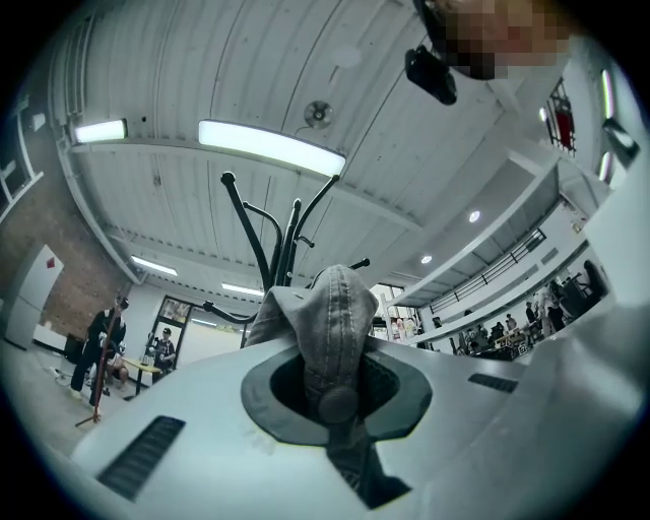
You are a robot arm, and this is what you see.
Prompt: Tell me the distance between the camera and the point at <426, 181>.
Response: About 1.46m

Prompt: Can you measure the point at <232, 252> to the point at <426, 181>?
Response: About 2.93m

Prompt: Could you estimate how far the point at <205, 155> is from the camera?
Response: About 0.96m

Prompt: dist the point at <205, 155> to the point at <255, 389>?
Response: About 1.66m

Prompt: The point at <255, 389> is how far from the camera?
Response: About 0.05m

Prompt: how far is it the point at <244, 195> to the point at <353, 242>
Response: About 1.57m

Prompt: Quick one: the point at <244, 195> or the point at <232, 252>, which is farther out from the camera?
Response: The point at <232, 252>

